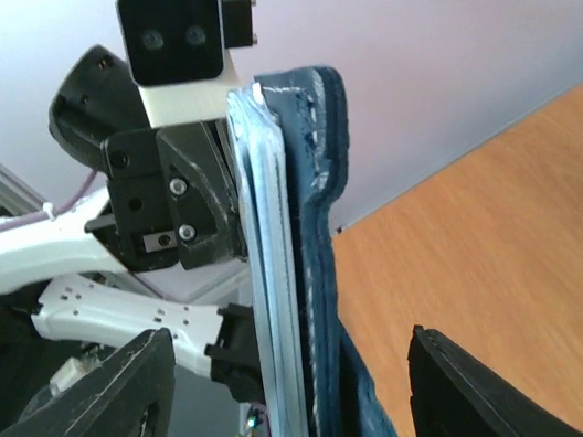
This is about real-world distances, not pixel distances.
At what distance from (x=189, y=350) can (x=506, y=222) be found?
40.0cm

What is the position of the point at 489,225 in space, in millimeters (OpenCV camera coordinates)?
(249, 9, 546)

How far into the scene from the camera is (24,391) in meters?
2.659

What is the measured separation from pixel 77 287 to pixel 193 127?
35.6cm

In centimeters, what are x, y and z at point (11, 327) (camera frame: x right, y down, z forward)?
(-28.6, 11.1, 44.3)

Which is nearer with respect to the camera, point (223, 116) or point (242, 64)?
point (223, 116)

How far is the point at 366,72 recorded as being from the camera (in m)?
0.644

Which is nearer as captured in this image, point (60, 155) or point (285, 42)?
point (285, 42)

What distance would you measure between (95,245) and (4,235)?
0.121 metres

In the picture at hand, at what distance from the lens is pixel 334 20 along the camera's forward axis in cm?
59.6

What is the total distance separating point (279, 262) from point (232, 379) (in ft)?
1.358

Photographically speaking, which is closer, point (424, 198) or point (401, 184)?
point (424, 198)

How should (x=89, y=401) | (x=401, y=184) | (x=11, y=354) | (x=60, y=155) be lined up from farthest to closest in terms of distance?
(x=11, y=354) > (x=401, y=184) > (x=60, y=155) > (x=89, y=401)

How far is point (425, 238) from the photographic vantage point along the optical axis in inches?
23.45

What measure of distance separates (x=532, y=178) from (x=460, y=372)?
0.561 metres

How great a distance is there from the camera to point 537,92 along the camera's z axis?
0.690 meters

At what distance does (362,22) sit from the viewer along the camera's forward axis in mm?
602

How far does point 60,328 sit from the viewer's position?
17.70 inches

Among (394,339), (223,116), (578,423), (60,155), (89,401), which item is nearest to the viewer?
(89,401)

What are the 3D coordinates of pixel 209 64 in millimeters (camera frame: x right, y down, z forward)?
(-36, -68, 188)

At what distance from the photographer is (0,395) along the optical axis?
278.2 cm

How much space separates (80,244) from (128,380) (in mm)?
311

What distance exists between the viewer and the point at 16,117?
62.6 cm
